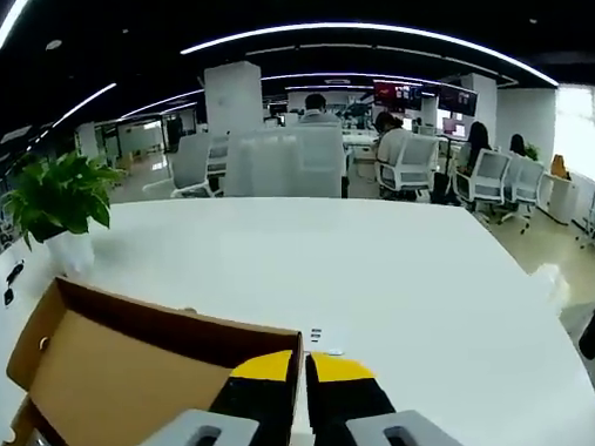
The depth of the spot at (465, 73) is 4.03 m.
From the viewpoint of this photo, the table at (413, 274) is 0.44 m away.
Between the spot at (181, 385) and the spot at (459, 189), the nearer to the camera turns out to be the spot at (181, 385).
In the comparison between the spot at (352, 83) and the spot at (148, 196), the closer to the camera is the spot at (148, 196).
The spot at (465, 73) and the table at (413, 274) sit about 6.38 m from each other.
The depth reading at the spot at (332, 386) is 0.07 m.
